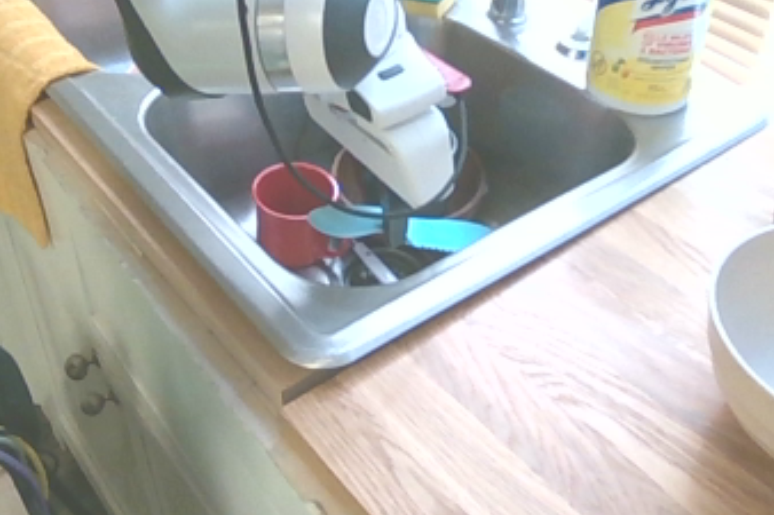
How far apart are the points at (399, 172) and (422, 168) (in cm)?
2.9
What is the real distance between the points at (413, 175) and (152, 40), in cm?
21.7
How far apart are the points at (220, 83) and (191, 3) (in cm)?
5.8
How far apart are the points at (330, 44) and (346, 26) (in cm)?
1.6
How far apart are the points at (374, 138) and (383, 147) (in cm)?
1.6
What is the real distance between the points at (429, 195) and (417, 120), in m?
0.061
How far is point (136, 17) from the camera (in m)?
0.603
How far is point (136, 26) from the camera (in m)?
0.607
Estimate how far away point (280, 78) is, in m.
0.602
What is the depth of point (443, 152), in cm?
69.8
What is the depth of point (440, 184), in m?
0.708
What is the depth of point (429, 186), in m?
0.703
